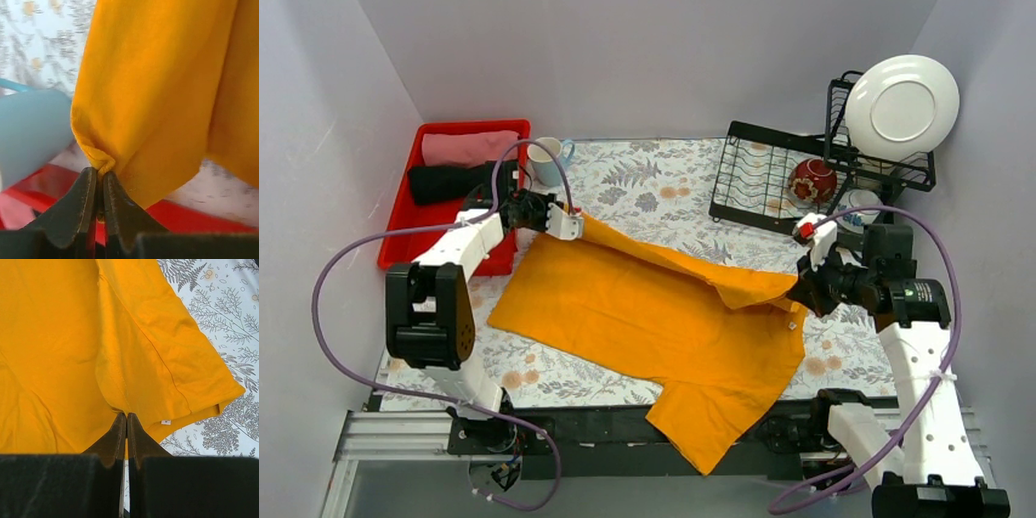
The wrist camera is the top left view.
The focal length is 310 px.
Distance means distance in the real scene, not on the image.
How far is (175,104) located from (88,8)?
13.7cm

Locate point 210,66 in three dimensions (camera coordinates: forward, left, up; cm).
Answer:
(17.9, -4.5, 3.5)

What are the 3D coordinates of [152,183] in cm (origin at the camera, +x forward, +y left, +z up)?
(17.7, -1.3, -3.1)

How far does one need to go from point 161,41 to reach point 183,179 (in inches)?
3.71

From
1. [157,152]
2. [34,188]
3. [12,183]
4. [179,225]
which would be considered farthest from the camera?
[34,188]

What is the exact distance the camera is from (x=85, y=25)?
0.267 meters

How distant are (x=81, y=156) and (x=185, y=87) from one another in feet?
0.662

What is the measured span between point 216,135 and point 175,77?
0.279 ft

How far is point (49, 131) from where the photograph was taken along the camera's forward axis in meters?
0.288

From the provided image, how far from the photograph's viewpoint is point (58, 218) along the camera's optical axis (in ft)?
0.274

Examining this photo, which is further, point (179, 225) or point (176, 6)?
point (179, 225)

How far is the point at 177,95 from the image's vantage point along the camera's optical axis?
16.5cm

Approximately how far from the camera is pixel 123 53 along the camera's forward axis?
138 mm

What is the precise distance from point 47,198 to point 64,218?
0.212 metres

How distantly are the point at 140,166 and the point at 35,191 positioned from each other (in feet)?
0.575

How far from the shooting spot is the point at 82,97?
0.465 ft

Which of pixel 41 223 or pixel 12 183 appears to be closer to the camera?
pixel 41 223

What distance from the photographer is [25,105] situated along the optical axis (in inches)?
11.18

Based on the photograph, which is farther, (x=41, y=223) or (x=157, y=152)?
(x=157, y=152)

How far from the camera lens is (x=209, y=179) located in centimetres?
24.5

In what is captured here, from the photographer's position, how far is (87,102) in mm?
143

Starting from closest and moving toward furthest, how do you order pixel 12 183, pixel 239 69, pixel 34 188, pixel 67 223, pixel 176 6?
1. pixel 67 223
2. pixel 176 6
3. pixel 239 69
4. pixel 12 183
5. pixel 34 188

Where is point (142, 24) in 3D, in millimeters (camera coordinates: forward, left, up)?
(134, -5, 45)
